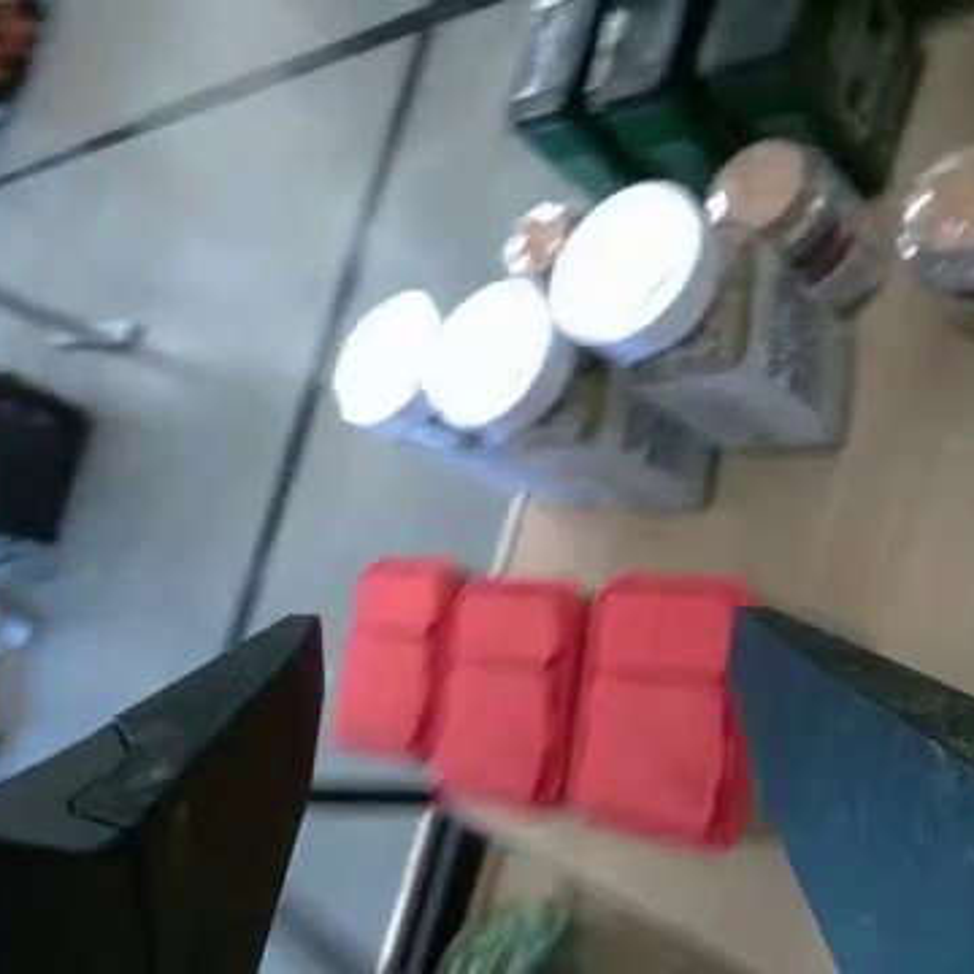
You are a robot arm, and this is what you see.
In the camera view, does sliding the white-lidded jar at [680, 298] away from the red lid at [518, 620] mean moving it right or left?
Right
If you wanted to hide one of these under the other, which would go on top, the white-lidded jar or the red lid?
The white-lidded jar
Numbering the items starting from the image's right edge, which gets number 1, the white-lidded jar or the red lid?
The white-lidded jar
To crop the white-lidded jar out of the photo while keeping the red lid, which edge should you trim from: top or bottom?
Top
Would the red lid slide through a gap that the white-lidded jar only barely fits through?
Yes
